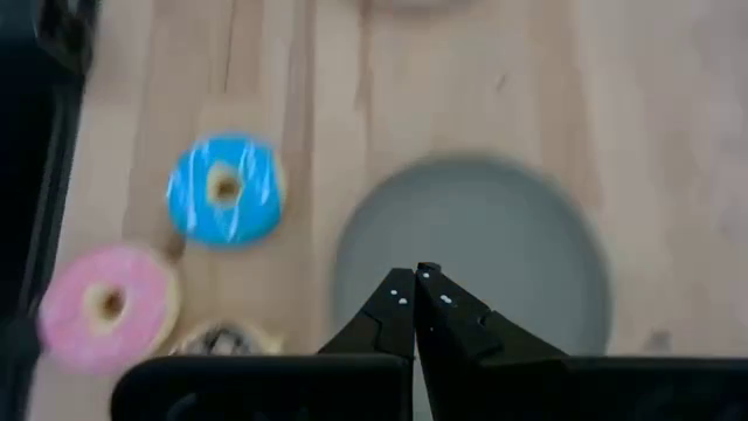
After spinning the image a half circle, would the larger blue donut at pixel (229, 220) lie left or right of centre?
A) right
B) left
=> A
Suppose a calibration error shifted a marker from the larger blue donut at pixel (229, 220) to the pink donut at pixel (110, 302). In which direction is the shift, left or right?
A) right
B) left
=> B
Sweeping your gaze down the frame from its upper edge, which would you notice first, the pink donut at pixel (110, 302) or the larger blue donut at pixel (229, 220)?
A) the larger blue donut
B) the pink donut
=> A
